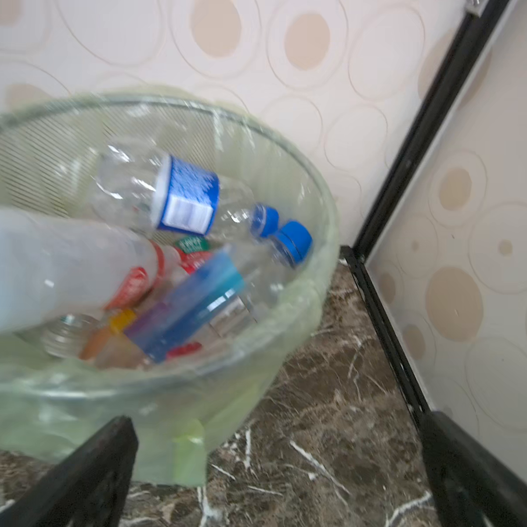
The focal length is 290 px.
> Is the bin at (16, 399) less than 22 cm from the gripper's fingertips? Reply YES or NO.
YES
